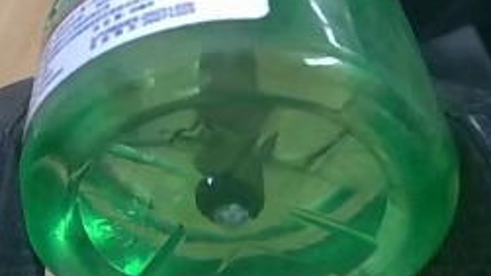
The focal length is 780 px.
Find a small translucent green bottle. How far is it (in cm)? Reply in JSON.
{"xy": [233, 136], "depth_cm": 7.2}
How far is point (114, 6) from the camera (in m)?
0.07
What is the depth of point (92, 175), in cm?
7.5
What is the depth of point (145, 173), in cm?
7.5
